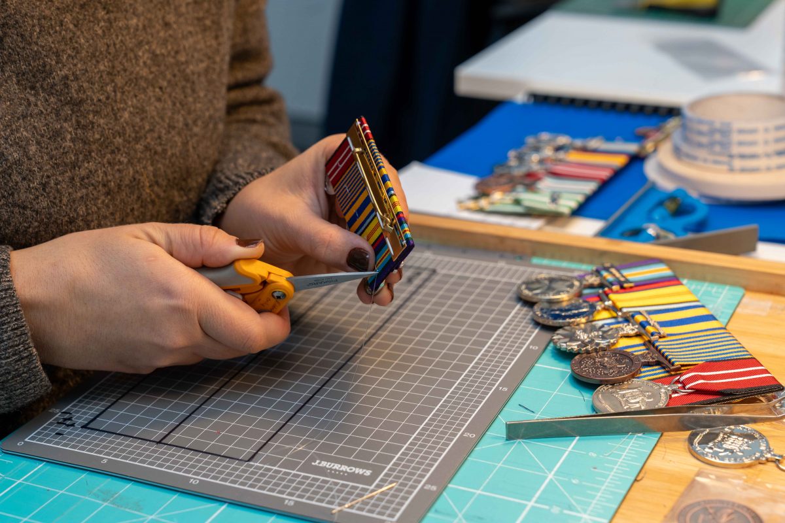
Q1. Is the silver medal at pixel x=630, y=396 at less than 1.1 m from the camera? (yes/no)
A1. yes

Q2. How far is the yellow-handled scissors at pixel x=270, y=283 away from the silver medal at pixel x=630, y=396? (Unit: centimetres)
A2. 18.0

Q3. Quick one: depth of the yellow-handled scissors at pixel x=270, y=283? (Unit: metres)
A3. 0.674

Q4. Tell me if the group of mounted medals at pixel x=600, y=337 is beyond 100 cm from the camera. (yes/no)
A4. no

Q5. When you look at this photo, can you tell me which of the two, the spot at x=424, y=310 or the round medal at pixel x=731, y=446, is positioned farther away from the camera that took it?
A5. spot at x=424, y=310

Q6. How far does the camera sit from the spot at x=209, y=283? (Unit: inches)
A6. 26.1

